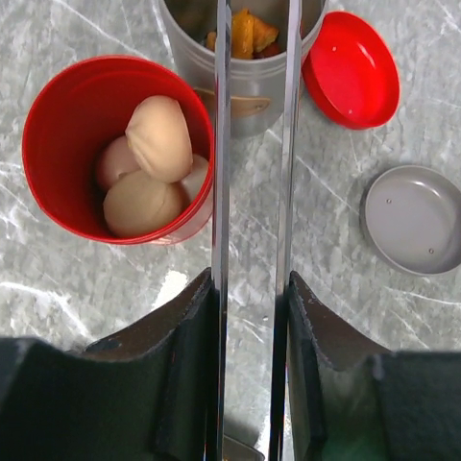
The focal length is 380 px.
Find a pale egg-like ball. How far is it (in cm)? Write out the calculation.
Position in the image: (157, 132)
Opposite edges: (145, 98), (175, 181)
Span in the image = √((175 − 145)² + (181 − 98)²) = 88 px
True span ≈ 5.7 cm
Distance = focal length × true span / span in the image = 380 × 5.7 / 88 = 24.6 cm
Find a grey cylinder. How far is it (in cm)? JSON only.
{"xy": [257, 79], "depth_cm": 23.4}
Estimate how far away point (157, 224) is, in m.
0.27
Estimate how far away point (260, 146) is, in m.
0.37
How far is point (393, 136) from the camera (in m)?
0.39
